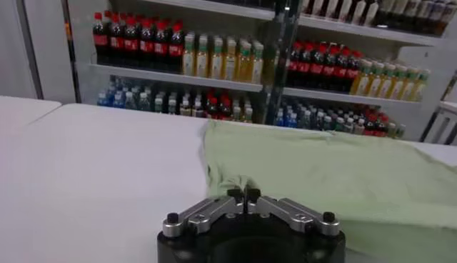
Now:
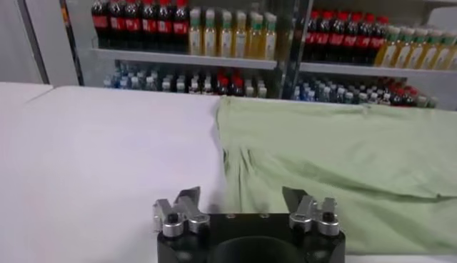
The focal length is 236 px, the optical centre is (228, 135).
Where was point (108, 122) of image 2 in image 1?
[111, 138]
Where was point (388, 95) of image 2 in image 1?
[363, 120]
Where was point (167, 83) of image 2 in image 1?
[159, 100]
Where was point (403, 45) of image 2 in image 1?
[374, 77]
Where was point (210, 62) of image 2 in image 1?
[201, 82]
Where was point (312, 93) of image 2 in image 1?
[294, 115]
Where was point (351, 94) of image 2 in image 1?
[330, 118]
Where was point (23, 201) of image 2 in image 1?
[47, 200]
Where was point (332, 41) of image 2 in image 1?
[313, 69]
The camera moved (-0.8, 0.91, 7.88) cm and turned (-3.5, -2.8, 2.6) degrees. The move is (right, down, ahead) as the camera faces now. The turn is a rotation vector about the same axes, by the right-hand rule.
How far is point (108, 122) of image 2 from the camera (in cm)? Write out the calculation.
Same point in image 1: (111, 138)
Lens distortion: small
Corrected for the turn = (111, 138) rotated by (3.5, 2.8, -2.6) degrees = (125, 129)
Disparity in x = 125 - 108 = 17 px
Pixels from centre = 125 - 228 = -103 px
Depth = (focal length · move right - pixels from centre · move ahead) / disparity = (236 · (-0.8) - (-103) · 7.88) / 17 = (-188.8 - (-811.64)) / 17 = 622.84 / 17 = 36.6 cm
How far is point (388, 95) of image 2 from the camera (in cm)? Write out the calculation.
Same point in image 1: (363, 120)
Lens distortion: small
Corrected for the turn = (363, 120) rotated by (3.5, 2.8, -2.6) degrees = (379, 98)
Disparity in x = 379 - 388 = -9 px, too small to triangulate
Estimated depth ≈ 129.6 cm
